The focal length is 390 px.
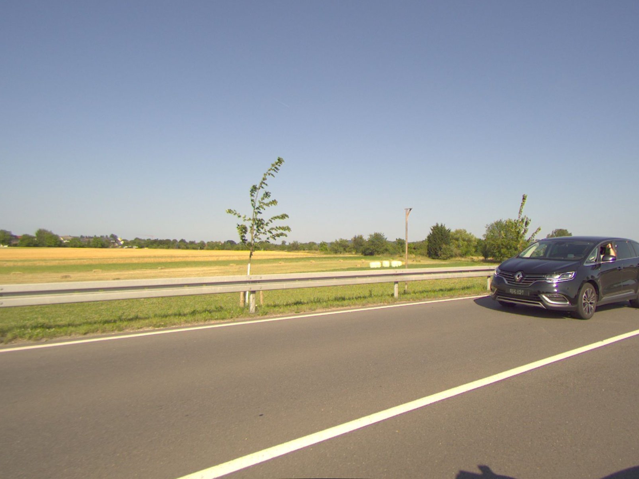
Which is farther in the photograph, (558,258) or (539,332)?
(558,258)

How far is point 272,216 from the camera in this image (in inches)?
463

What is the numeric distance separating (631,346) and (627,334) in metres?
0.78

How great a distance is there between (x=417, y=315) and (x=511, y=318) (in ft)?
5.80

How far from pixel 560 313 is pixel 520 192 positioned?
556 inches

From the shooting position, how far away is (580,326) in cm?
691

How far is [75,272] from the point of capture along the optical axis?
46803 mm

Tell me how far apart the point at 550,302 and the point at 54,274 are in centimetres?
4970

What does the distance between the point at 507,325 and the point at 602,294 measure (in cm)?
304

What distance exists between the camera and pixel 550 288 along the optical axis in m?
8.22

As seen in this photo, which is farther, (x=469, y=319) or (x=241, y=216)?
(x=241, y=216)

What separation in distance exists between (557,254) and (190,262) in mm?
66702

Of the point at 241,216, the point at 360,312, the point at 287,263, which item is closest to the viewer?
the point at 360,312

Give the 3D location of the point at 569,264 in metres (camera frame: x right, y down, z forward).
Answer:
(5.29, 0.52, 8.20)

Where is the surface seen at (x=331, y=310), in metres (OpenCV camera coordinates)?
(0.24, 1.40, 8.05)

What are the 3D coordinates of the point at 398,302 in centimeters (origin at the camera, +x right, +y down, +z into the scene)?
(181, 139, 894)

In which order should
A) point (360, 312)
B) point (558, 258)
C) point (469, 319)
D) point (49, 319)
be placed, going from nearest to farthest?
point (469, 319), point (360, 312), point (558, 258), point (49, 319)

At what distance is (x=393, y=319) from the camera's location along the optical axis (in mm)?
7159

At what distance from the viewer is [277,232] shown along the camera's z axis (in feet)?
38.0

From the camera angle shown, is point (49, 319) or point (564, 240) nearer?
point (564, 240)

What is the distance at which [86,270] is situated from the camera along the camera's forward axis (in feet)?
171

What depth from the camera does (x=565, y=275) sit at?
817 centimetres

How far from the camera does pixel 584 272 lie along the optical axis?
8.05 metres
